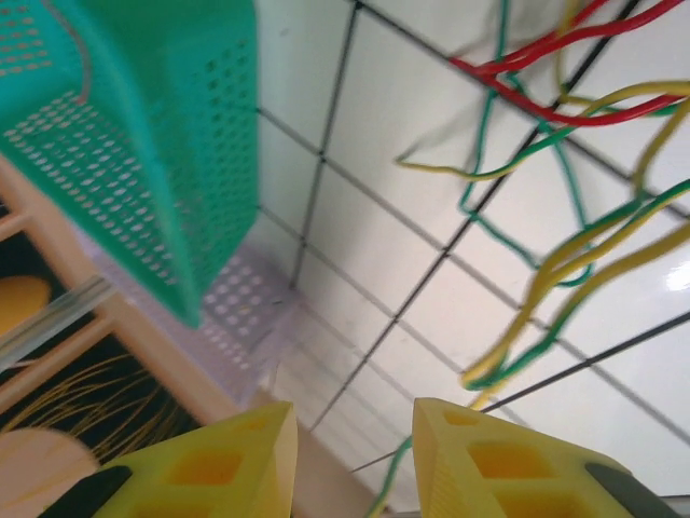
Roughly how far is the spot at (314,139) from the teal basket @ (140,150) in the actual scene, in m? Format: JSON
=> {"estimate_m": 0.115}
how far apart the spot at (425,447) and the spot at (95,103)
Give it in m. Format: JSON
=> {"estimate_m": 0.484}
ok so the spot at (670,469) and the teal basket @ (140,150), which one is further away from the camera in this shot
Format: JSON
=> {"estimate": "spot at (670,469)"}
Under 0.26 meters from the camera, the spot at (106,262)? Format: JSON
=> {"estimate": false}
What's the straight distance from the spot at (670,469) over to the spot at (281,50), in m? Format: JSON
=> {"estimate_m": 0.331}
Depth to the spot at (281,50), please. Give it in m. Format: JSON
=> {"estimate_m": 0.240}
